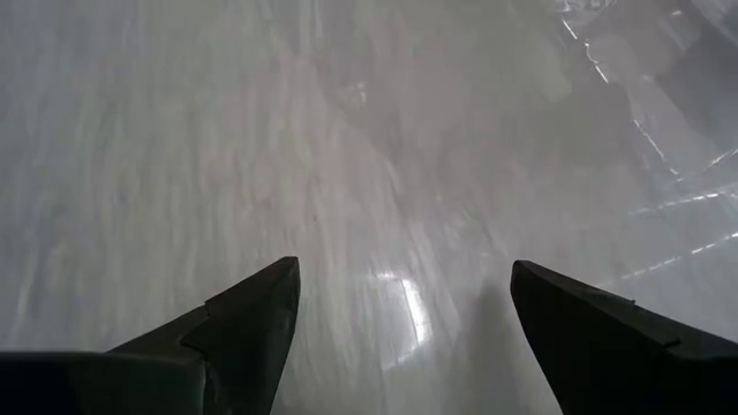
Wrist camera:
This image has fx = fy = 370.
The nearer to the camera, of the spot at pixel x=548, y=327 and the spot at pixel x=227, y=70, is the spot at pixel x=548, y=327.
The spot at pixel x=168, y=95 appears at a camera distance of 14.3 cm.
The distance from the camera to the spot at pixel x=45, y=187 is 12.1 cm.
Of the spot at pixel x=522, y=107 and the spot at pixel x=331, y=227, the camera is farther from the spot at pixel x=522, y=107.
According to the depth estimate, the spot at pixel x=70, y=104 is 13.7 cm from the camera.
